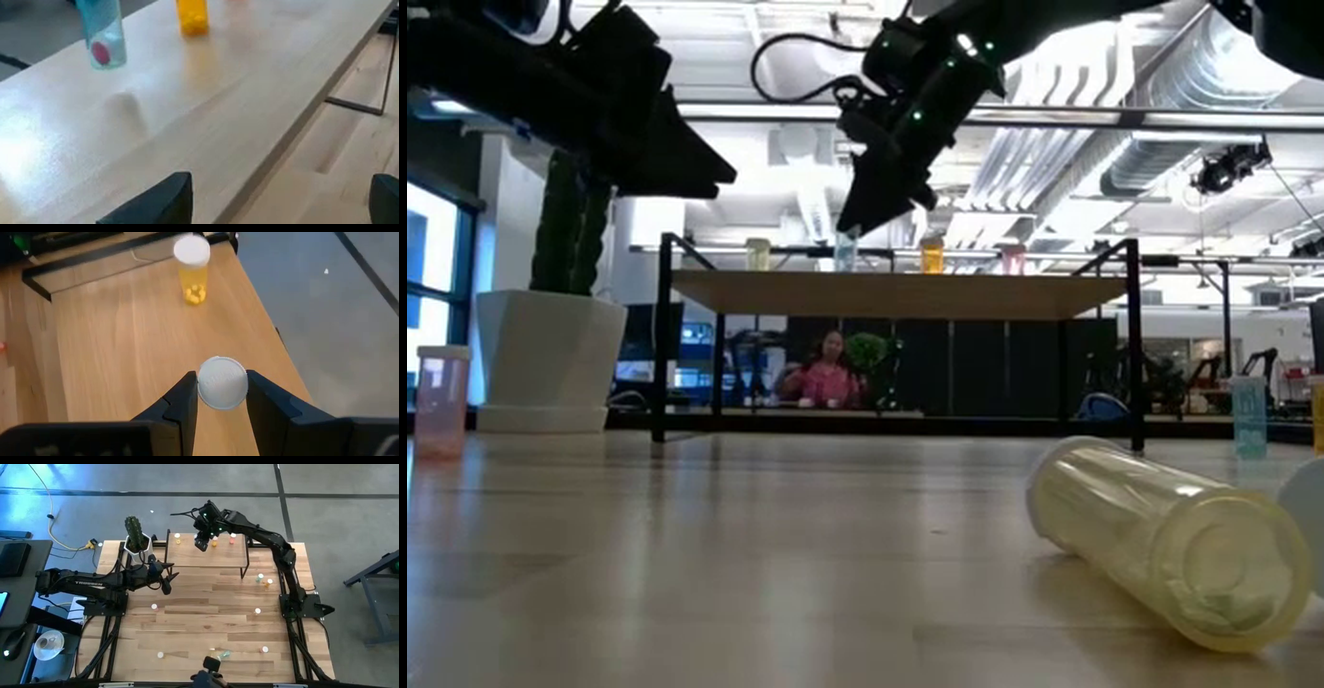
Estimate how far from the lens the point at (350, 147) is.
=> About 41 cm.
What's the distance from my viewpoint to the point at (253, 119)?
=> About 23 cm.
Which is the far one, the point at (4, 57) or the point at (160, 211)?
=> The point at (4, 57).
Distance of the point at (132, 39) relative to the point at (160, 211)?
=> About 27 cm.
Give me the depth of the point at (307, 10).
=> About 35 cm.
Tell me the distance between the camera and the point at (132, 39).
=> About 33 cm.
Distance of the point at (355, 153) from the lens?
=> About 41 cm.
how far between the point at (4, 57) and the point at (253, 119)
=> About 284 cm.
